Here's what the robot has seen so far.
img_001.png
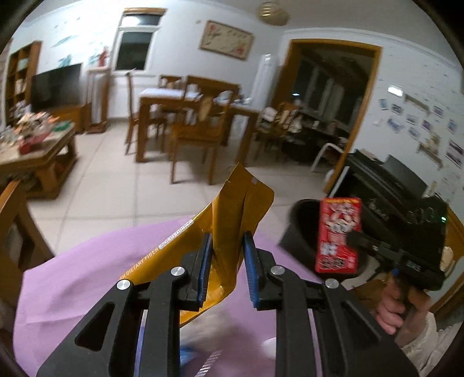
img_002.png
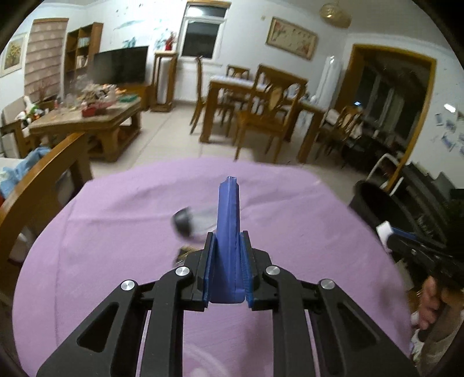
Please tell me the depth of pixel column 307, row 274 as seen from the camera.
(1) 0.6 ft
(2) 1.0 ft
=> 1
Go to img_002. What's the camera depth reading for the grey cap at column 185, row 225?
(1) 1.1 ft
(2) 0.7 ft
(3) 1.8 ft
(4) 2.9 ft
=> 2
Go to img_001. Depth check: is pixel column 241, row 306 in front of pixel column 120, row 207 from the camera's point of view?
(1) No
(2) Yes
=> 2
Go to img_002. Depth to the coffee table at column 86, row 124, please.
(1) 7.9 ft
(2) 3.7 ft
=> 2
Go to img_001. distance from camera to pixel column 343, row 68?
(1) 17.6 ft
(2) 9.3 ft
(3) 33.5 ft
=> 2
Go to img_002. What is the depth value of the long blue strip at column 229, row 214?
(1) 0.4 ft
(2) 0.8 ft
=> 1
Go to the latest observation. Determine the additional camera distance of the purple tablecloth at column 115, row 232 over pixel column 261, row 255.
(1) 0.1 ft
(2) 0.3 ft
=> 2
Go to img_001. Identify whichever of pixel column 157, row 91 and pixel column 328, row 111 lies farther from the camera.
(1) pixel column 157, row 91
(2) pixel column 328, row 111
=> 2
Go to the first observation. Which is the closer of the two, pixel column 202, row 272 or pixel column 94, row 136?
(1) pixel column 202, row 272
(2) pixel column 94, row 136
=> 1
